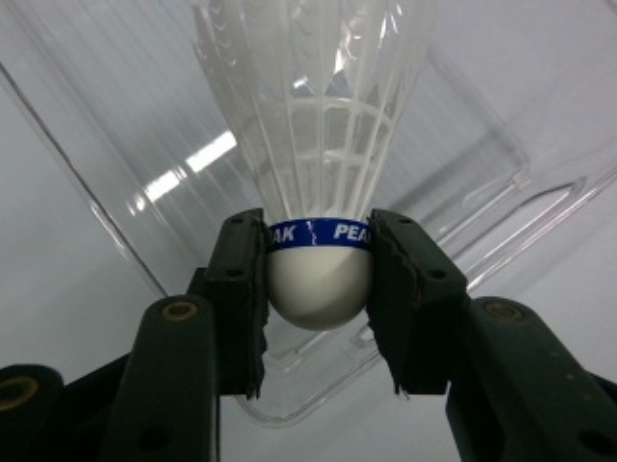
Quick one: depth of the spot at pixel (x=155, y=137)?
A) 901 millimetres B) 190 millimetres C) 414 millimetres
B
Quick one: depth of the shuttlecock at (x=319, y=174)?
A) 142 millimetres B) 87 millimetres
B
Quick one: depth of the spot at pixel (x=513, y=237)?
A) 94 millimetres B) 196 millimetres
B
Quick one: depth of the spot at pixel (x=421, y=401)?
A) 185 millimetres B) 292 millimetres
A
